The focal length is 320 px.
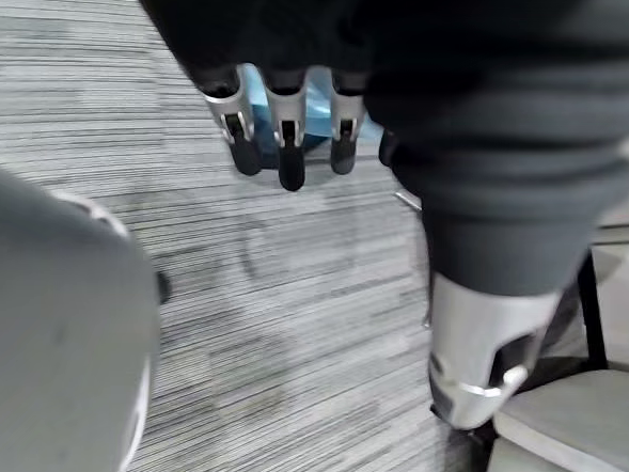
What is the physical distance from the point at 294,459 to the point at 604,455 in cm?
50.6

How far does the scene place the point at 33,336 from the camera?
0.409ft

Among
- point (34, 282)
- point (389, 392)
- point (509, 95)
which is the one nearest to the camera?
point (509, 95)

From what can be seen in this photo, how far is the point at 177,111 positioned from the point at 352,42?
1.914ft

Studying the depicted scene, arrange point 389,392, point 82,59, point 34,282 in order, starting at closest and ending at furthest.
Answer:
point 34,282
point 82,59
point 389,392

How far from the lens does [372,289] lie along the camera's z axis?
699 millimetres

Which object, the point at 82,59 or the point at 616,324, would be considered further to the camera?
the point at 616,324

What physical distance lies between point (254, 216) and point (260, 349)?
0.248 meters

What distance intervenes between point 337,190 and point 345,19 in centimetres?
63.1

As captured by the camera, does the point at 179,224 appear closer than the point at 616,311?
Yes

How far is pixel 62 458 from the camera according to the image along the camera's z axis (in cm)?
14.5

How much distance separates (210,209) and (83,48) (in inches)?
12.08

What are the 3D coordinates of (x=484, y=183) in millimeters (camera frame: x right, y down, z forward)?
(28, -9, 52)

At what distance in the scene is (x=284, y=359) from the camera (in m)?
0.614

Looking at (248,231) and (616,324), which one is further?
(616,324)

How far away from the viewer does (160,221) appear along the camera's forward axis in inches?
21.20

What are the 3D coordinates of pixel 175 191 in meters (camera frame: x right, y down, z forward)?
(-0.232, -0.075, 0.550)

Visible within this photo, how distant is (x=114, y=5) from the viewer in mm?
535

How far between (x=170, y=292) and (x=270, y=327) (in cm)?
18.7

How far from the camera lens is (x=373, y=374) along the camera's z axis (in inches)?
27.22

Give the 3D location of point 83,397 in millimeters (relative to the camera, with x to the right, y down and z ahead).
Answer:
(-111, 78, 158)

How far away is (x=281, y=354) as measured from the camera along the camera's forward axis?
0.613m

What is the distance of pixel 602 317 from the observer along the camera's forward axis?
0.915 m
